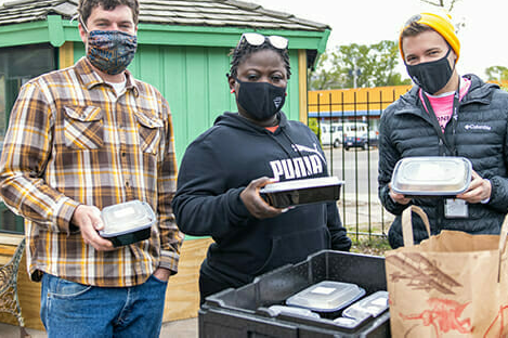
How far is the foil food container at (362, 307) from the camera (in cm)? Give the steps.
Opposite edges: (342, 316), (388, 294)
Physical span ≈ 15.8 cm
Span in the image = √((388 - 342)² + (316 - 294)²) = 51 px
Focal length ≈ 500 px
Depth = focal length · physical span / span in the image = 500 · 15.8 / 51 = 154.9 cm
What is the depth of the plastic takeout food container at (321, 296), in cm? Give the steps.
Opposite edges: (286, 304), (365, 291)
Physical span ≈ 26.9 cm
Span in the image = √((365 - 286)² + (304 - 291)²) = 80 px
Depth = focal length · physical span / span in the image = 500 · 26.9 / 80 = 168.1 cm
